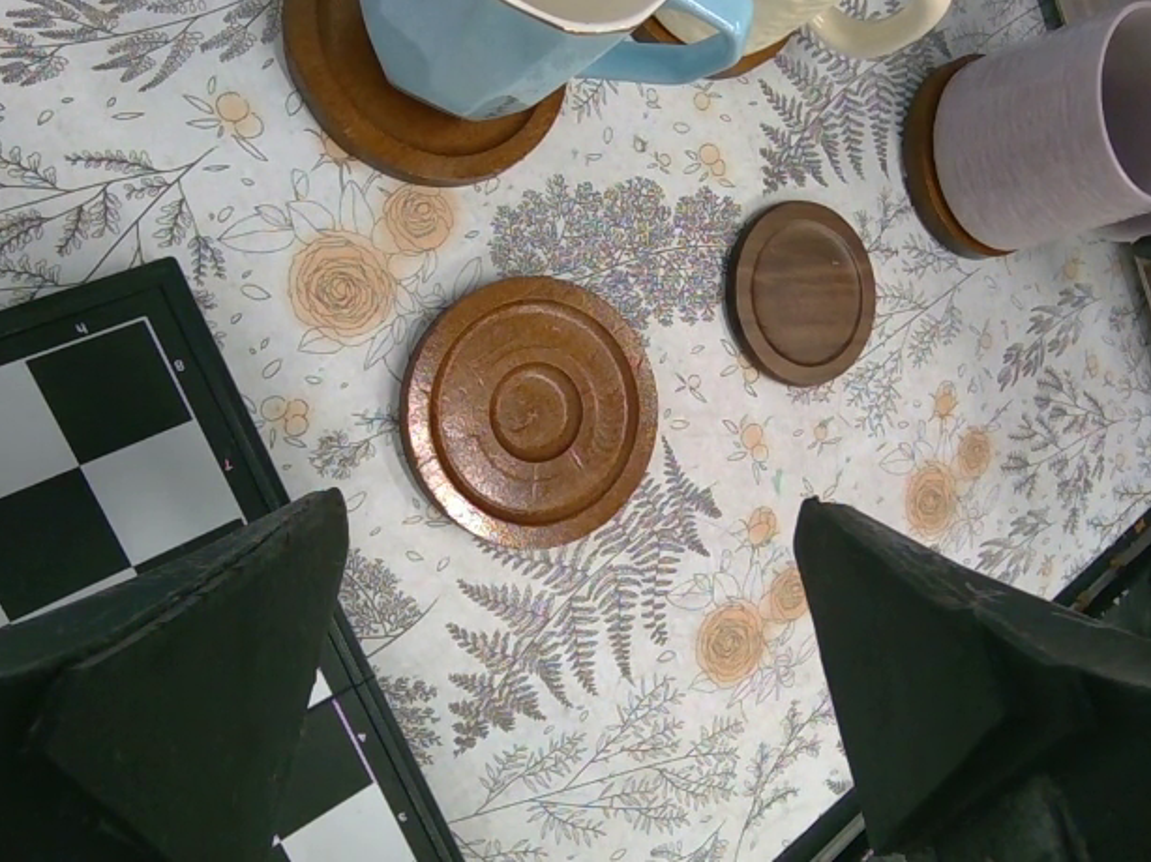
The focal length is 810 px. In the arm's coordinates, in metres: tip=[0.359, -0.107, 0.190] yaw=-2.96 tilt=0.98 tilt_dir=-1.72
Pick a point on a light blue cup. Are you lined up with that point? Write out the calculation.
Light blue cup: at (490, 29)
Going straight down, the gripper lands at: (378, 480)
Offset right in the image ≈ 0.006 m
Offset up in the image ≈ 0.127 m
Image right, in the arm's axes = (cos(yaw), sin(yaw)) = (cos(-2.96), sin(-2.96)) = (-0.984, -0.181)
Image up, in the arm's axes = (-sin(yaw), cos(yaw)) = (0.181, -0.984)
Move = offset right × image right + offset up × image up = 0.006 × (-0.984, -0.181) + 0.127 × (0.181, -0.984) = (0.017, -0.126) m
New position = tip + move = (0.359, -0.107) + (0.017, -0.126) = (0.376, -0.233) m
Length of the move = √(0.017² + (-0.126)²) = 0.127 m
Lined up (within 0.02 m)? 0.127 ≥ 0.02, so no
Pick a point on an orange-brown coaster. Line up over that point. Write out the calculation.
Orange-brown coaster: at (529, 379)
Going straight down, the gripper lands at: (378, 480)
Offset right in the image ≈ 0.059 m
Offset up in the image ≈ 0.041 m
Image right, in the arm's axes = (cos(yaw), sin(yaw)) = (cos(-2.96), sin(-2.96)) = (-0.984, -0.181)
Image up, in the arm's axes = (-sin(yaw), cos(yaw)) = (0.181, -0.984)
Move = offset right × image right + offset up × image up = 0.059 × (-0.984, -0.181) + 0.041 × (0.181, -0.984) = (-0.051, -0.051) m
New position = tip + move = (0.359, -0.107) + (-0.051, -0.051) = (0.308, -0.158) m
Length of the move = √((-0.051)² + (-0.051)²) = 0.072 m
Lined up before moving (within 0.02 m)? 0.072 ≥ 0.02, so no
